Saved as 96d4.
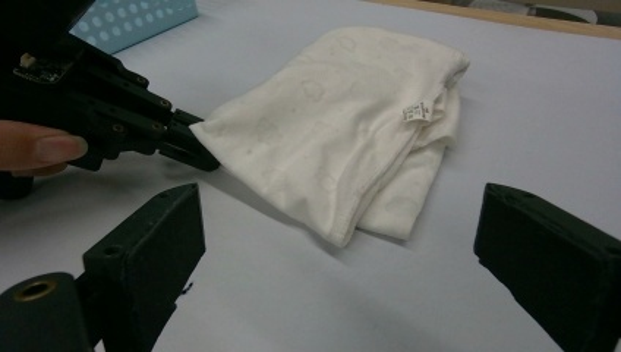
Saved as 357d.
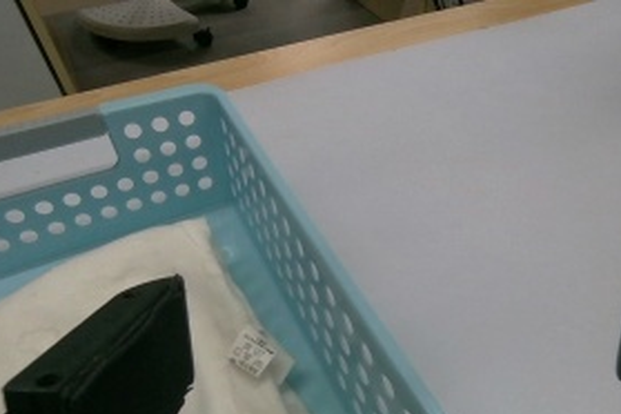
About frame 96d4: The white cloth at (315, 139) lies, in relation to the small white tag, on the left side of it in the image.
